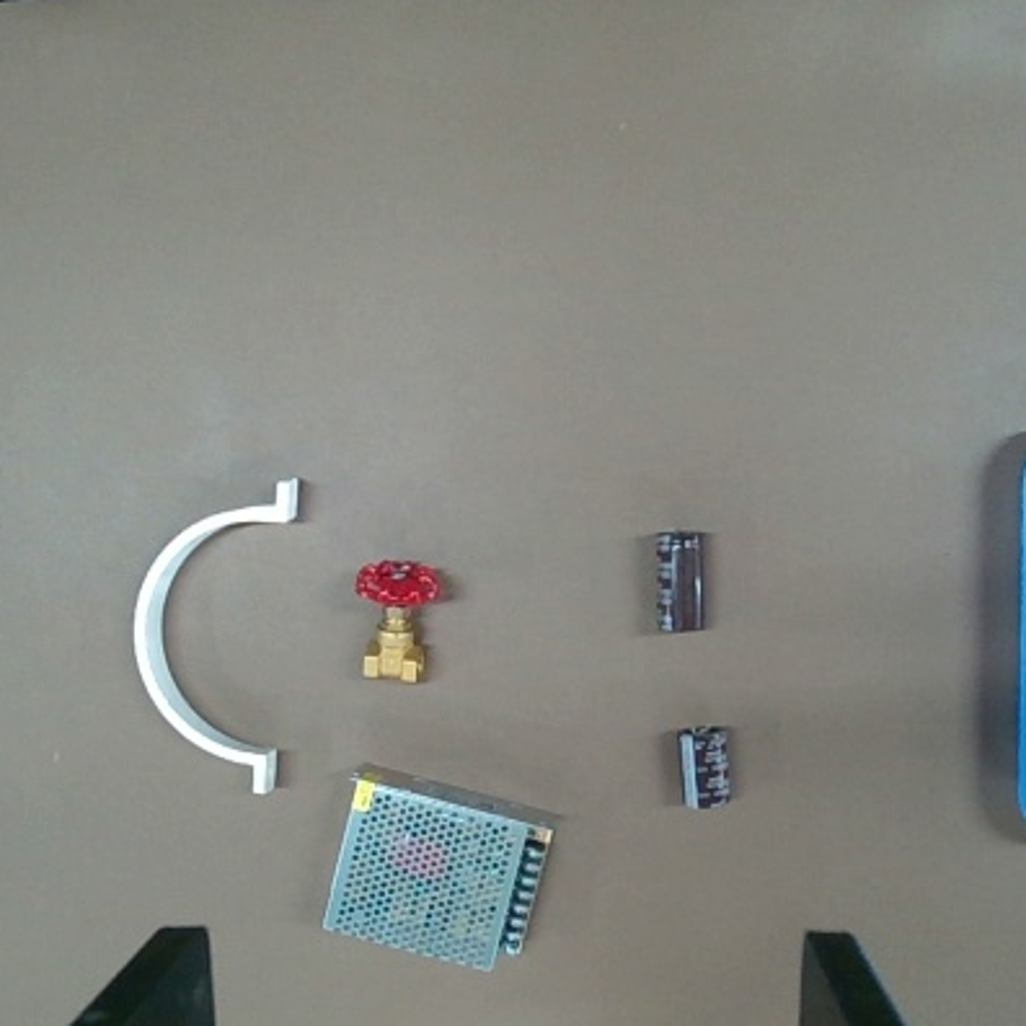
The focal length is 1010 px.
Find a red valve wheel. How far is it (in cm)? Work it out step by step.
Position in the image: (401, 585)
Edges: (357, 584), (440, 584)
Span in pixels = 440 - 357 = 83 px
Real span: about 5.0 cm
Distance = focal length * real span / span in pixels = 1010 * 5.0 / 83 = 60.8 cm
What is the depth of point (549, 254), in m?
0.63
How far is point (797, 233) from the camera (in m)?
0.62
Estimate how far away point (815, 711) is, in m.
0.65
